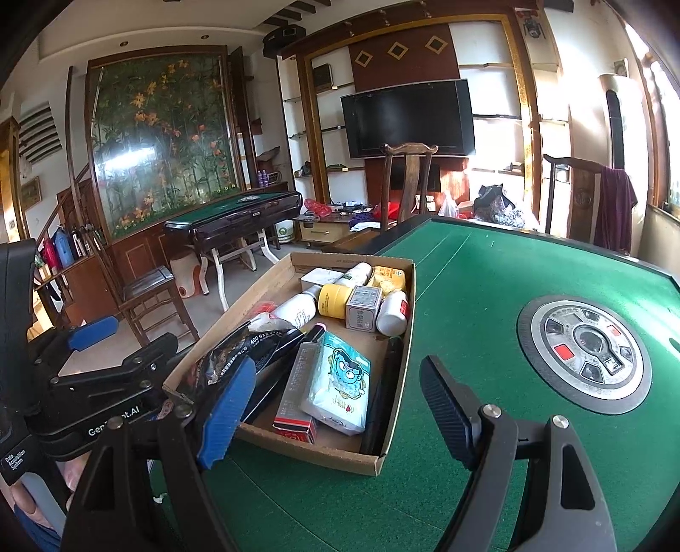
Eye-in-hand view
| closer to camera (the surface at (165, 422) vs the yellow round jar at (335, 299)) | surface at (165, 422) |
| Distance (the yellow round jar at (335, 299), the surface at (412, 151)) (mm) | 967 |
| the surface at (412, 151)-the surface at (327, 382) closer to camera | surface at (327, 382) |
